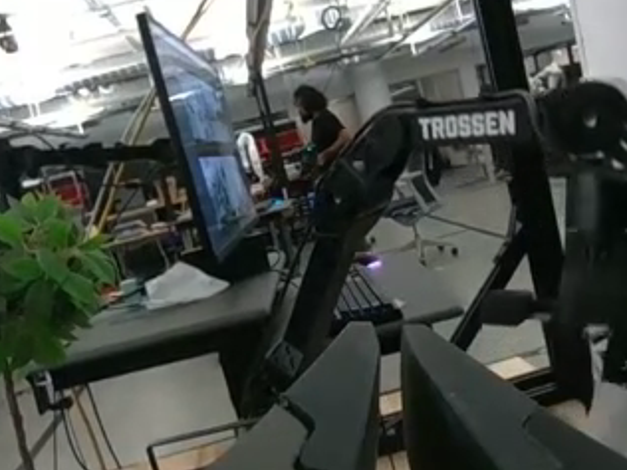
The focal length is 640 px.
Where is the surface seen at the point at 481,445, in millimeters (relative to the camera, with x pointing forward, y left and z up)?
(65, -17, -21)

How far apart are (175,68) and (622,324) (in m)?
0.88

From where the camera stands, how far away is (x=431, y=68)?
4.90m

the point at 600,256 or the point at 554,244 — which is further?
the point at 554,244

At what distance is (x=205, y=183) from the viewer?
43.97 inches

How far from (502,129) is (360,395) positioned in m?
0.51

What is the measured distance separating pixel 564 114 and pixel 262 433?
1.596 feet

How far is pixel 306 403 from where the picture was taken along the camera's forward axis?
0.07 meters

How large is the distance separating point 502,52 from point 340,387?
2.413 ft

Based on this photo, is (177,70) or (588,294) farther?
(177,70)

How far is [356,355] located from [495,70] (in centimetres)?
72.1

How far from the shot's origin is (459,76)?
16.074 ft

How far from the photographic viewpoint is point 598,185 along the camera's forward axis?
0.49 meters

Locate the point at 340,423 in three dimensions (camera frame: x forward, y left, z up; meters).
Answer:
(0.069, -0.003, -0.020)

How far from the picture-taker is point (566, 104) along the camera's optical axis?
0.49 metres

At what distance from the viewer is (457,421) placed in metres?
0.07

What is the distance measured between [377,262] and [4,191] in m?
0.85

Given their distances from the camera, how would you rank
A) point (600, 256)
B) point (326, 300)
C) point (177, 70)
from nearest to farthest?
point (600, 256) < point (326, 300) < point (177, 70)

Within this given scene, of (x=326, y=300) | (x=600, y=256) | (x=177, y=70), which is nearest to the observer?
(x=600, y=256)

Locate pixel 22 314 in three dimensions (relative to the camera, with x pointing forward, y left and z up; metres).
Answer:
(0.568, 0.255, -0.070)

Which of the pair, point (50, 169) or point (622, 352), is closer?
point (622, 352)

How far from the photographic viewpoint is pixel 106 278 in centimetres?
61.1

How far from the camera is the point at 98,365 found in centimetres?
106.6
